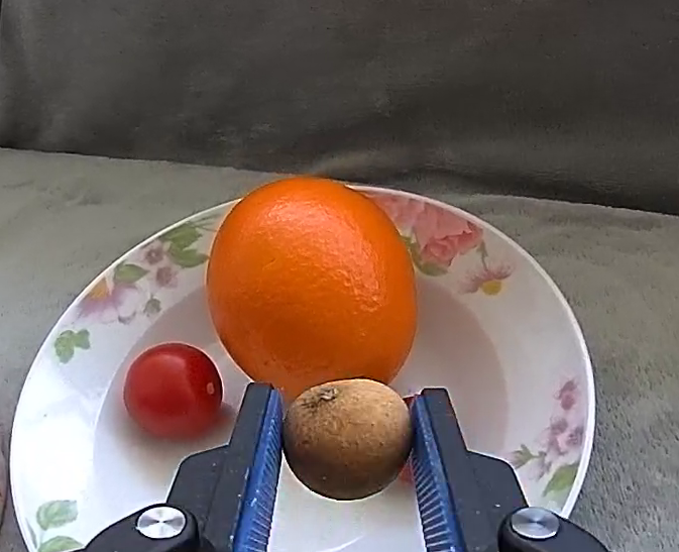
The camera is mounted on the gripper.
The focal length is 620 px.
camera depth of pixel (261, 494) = 9 cm
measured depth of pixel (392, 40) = 26 cm
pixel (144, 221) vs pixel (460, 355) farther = pixel (144, 221)
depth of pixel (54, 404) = 19 cm
